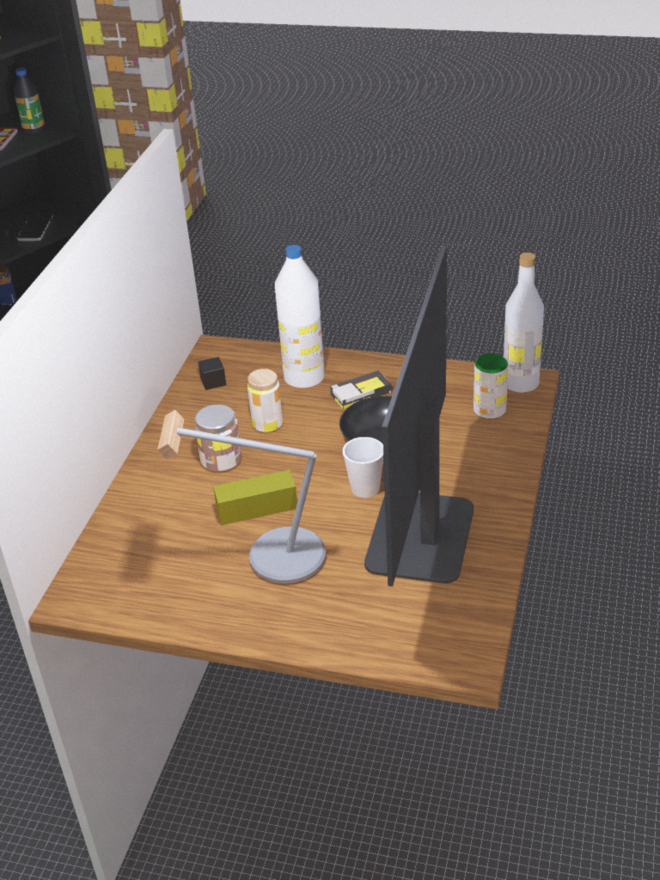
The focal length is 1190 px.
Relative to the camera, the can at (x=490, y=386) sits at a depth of 2.4 m.
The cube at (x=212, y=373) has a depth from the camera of 2.5 m.
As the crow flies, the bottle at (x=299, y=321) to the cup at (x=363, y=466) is 0.4 m.
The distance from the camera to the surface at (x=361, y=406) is 2.4 m.
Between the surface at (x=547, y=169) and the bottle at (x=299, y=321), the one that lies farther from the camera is the surface at (x=547, y=169).
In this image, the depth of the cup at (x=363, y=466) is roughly 2.2 m.
